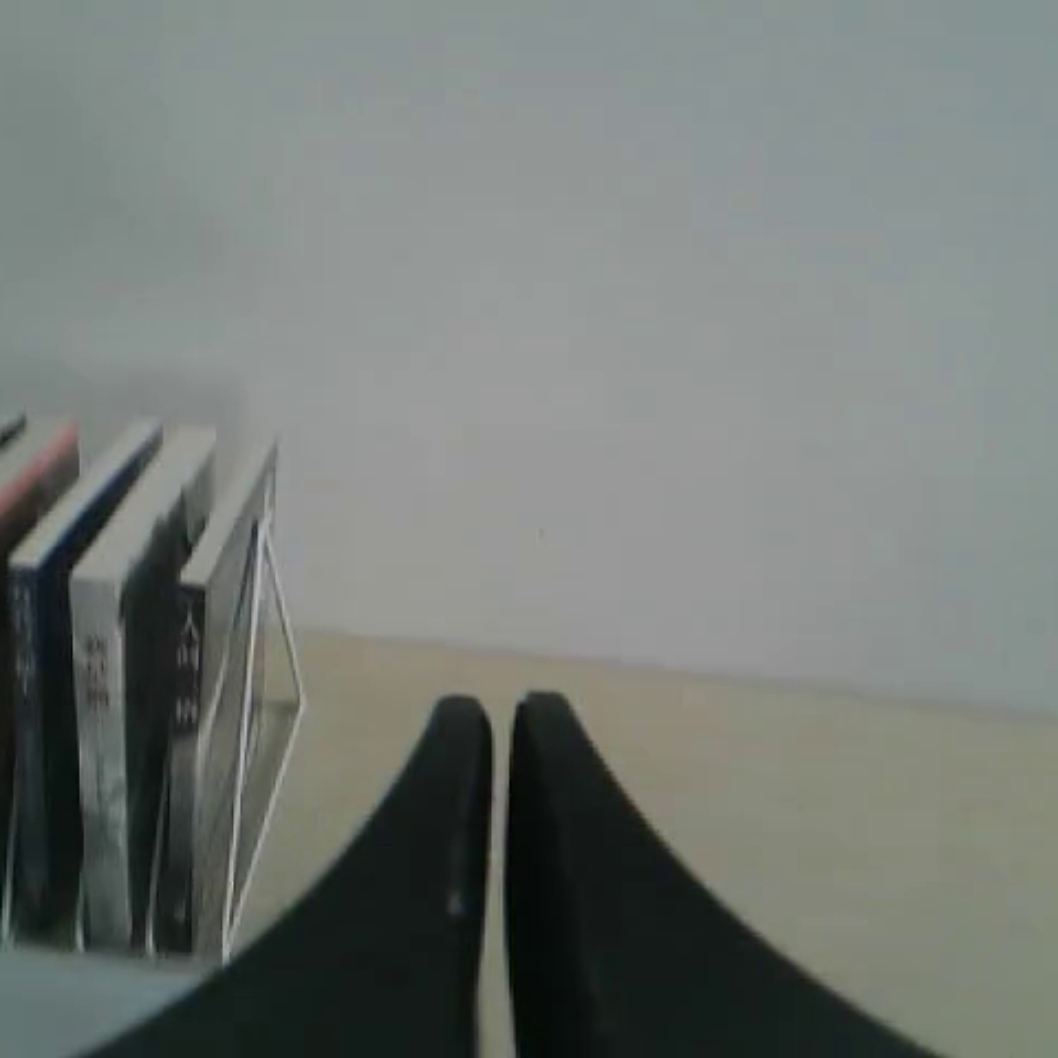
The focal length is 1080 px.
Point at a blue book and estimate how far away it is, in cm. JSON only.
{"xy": [45, 662], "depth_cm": 42.9}
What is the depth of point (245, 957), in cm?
6.9
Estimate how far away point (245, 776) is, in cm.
56.3
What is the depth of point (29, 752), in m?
0.45
